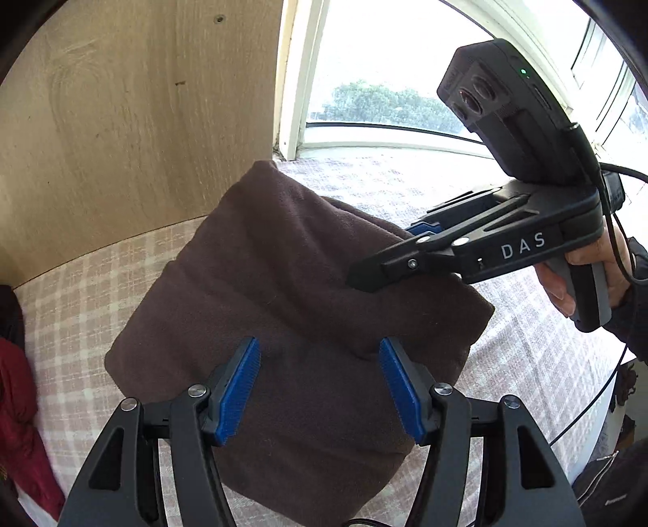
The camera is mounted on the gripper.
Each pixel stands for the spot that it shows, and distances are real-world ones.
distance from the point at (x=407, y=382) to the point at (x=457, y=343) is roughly 8 cm
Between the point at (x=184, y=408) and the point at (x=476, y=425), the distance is 10 cm.
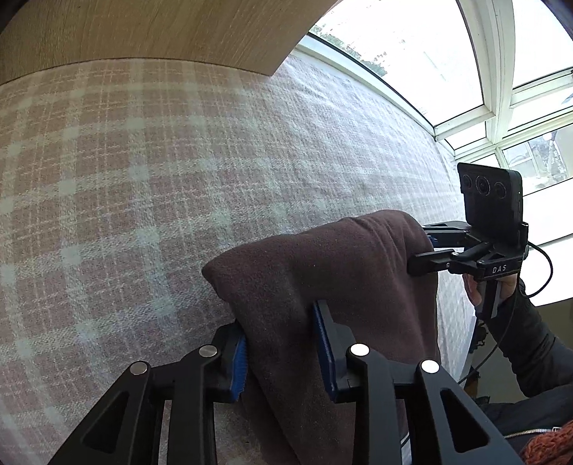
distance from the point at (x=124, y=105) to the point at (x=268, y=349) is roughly 19 cm
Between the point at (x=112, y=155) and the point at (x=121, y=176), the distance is 2 cm.
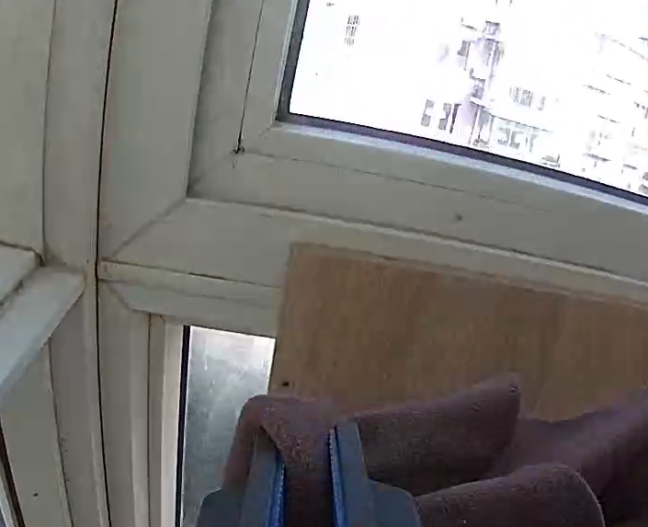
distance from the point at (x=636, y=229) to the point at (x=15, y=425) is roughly 43 cm
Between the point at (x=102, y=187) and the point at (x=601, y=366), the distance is 33 cm.
